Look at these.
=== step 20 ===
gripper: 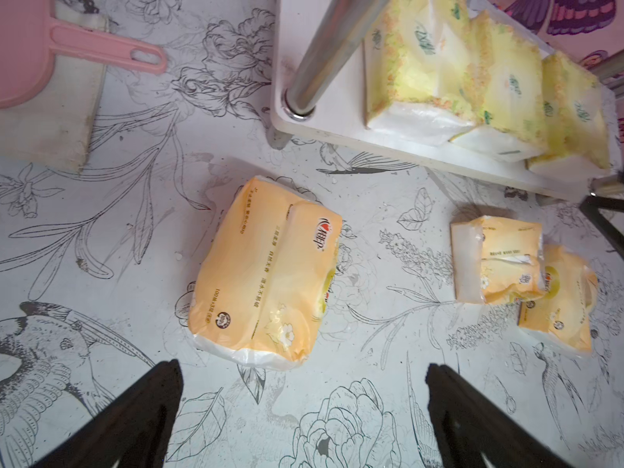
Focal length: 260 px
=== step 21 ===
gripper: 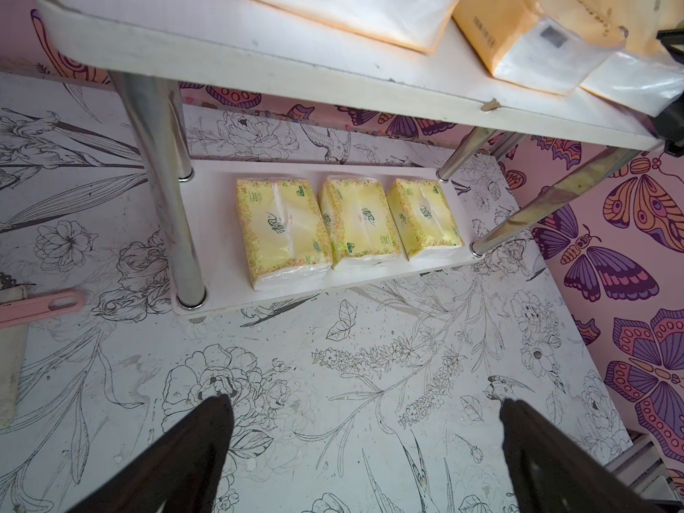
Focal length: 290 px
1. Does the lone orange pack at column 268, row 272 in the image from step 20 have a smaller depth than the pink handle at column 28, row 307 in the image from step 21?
Yes
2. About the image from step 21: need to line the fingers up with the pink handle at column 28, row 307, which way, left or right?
Left
